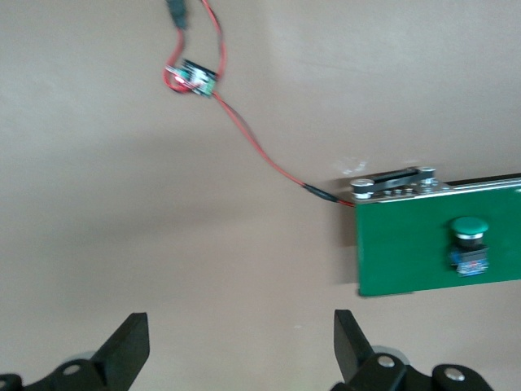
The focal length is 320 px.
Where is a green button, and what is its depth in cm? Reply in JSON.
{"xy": [466, 226], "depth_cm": 42.6}
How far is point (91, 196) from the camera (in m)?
0.493
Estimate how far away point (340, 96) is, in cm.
44.4
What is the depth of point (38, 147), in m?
0.467
